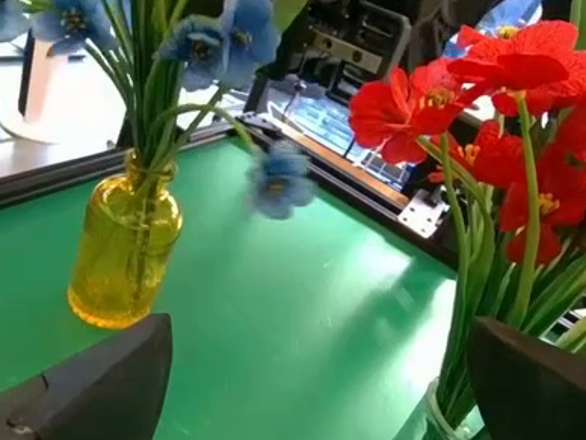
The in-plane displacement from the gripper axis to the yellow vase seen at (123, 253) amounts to 11.2 cm left and 5.4 cm down.
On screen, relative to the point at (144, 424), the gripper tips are higher.
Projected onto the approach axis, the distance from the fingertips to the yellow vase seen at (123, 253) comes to 21.0 cm.
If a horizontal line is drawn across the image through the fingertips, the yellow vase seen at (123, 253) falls above it.
